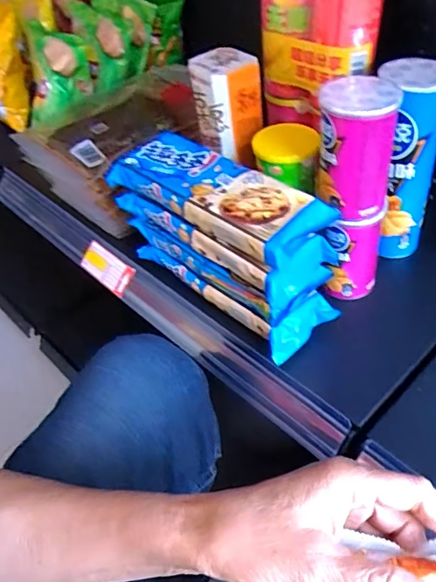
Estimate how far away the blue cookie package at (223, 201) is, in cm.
48.0
